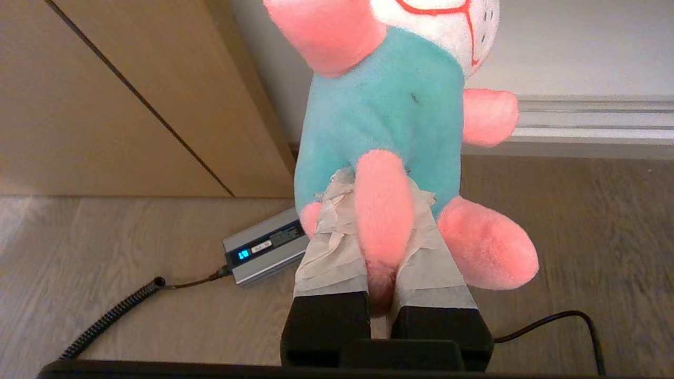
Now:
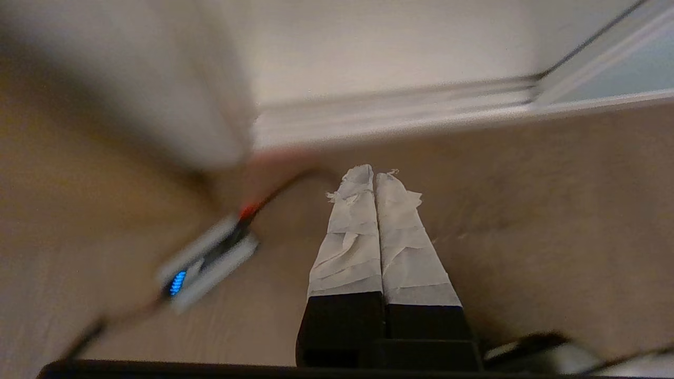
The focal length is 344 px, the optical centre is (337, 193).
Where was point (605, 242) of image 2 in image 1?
out of view
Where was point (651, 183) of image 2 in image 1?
out of view
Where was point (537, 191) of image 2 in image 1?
out of view
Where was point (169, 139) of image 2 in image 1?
[270, 81]
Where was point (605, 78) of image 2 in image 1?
out of view
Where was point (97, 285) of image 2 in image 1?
[168, 245]
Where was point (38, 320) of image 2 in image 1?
[110, 267]
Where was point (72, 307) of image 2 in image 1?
[141, 261]
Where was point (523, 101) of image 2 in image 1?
out of view
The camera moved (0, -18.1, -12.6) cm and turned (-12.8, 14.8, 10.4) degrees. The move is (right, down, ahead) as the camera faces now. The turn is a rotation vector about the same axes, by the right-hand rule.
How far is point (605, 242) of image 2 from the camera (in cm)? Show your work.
Match in image 1: out of view, so can't triangulate
Depth by eye ≈ 96.8 cm
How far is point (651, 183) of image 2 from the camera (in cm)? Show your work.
Match in image 1: out of view, so can't triangulate
Depth by eye ≈ 102.6 cm
